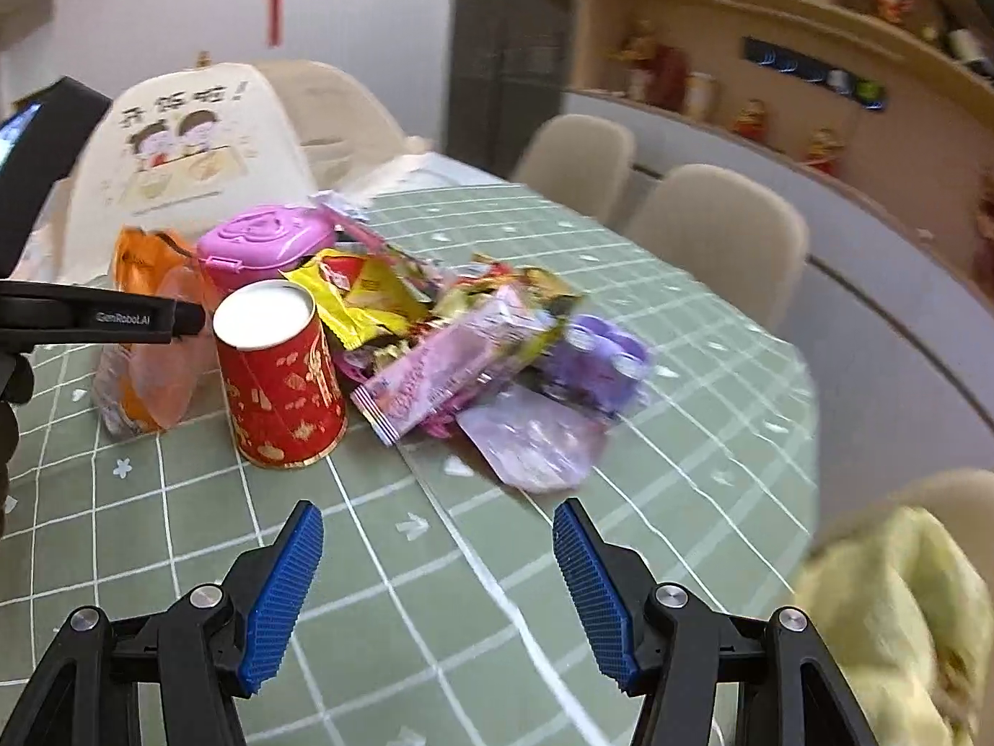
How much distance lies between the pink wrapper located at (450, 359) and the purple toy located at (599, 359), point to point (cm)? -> Around 9.6 centimetres.
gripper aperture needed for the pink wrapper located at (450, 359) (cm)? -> About 3.4 centimetres.
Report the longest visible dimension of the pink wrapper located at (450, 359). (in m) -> Roughly 0.108 metres.
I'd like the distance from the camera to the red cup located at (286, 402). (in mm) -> Estimated at 208 millimetres.
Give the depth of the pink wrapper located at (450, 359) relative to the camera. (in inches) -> 9.4 inches or so.
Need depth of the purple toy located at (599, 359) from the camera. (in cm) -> It's about 26.3 centimetres away.
